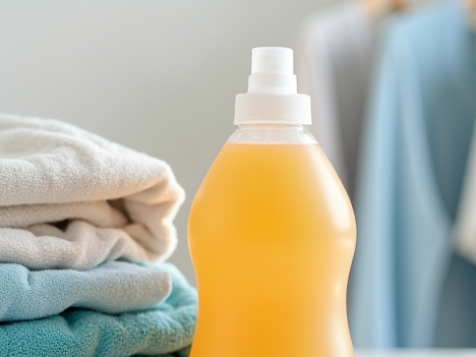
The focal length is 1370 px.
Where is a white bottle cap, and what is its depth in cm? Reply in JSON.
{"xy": [273, 92], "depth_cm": 91.6}
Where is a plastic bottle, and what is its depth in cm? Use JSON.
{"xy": [273, 277], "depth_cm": 90.1}
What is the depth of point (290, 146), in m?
0.929
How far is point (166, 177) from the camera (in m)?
0.985
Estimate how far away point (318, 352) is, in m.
0.912
